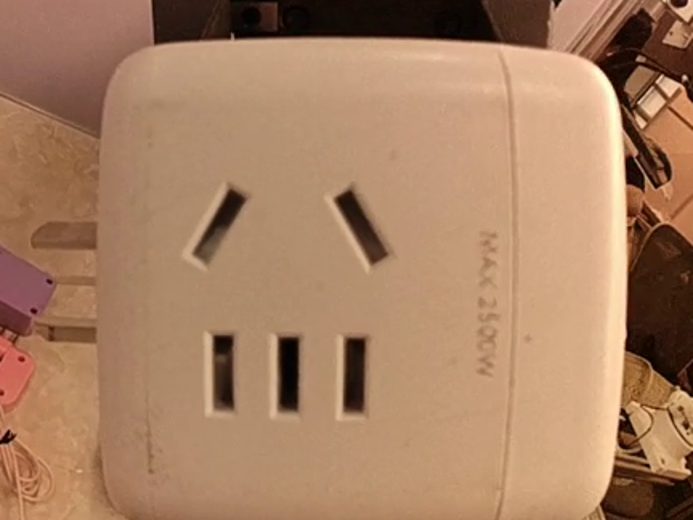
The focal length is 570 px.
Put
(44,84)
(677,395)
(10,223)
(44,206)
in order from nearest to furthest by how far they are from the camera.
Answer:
(10,223) < (44,206) < (44,84) < (677,395)

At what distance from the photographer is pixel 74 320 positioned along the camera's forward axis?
0.439 metres

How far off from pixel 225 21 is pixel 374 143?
0.089 m

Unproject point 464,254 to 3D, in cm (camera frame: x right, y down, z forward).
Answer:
(1.1, -0.1, 5.4)

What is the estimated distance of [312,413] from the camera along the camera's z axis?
2.08 inches

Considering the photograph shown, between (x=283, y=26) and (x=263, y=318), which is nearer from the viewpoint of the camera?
(x=263, y=318)

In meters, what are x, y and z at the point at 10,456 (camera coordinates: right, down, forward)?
(-0.211, 0.128, 0.302)

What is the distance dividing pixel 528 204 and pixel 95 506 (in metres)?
0.397

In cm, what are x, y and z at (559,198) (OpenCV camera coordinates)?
(2.2, -0.6, 5.4)

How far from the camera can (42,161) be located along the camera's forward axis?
55.5 cm

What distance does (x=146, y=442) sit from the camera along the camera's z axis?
5.2cm

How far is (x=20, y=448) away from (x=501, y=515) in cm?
36.7

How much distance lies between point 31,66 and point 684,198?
173.41 inches

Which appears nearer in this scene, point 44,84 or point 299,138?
point 299,138

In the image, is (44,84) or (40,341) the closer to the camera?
(40,341)

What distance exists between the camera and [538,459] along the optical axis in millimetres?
54

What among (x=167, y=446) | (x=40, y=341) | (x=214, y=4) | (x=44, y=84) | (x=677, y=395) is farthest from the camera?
(x=677, y=395)

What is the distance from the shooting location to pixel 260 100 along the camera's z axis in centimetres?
5.2

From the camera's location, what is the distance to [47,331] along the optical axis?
42.2 centimetres

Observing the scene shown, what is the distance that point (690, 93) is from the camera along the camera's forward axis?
57.1 cm

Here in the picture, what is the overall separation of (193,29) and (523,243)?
9.6 cm

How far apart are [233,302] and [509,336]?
27mm

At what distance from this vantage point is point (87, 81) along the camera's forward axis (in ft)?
2.186
